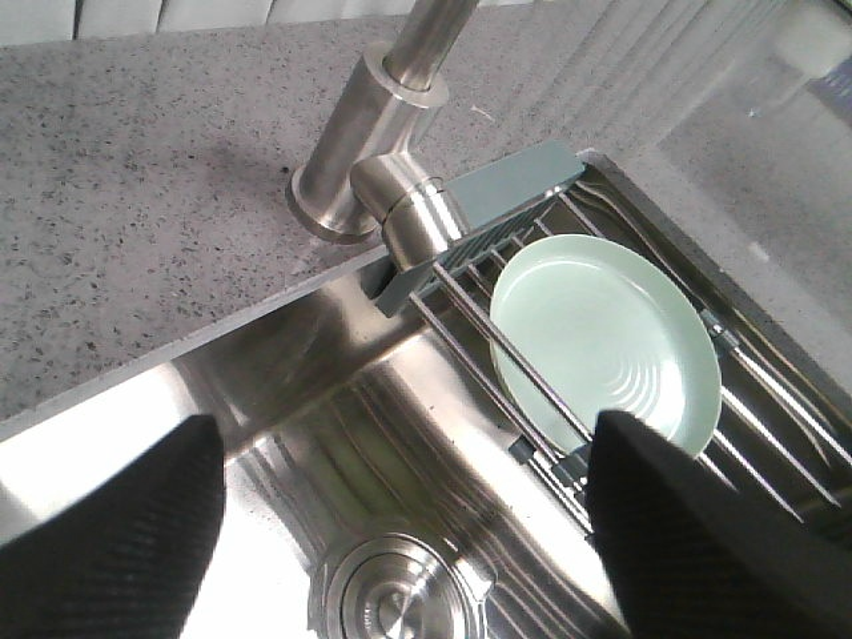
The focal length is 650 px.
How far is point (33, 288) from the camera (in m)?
0.259
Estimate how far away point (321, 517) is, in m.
0.473
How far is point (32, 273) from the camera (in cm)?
26.2
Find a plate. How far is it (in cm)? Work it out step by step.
Location: (607, 329)
Opposite edges: (531, 244), (707, 442)
Span in pixels = sqrt((707 - 531)**2 + (442 - 244)**2) = 265 px
Actual span ~ 18.1 cm
Depth = focal length * actual span / span in pixels = 650 * 18.1 / 265 = 44.4 cm
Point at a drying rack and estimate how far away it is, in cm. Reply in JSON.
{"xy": [776, 449], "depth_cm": 49.8}
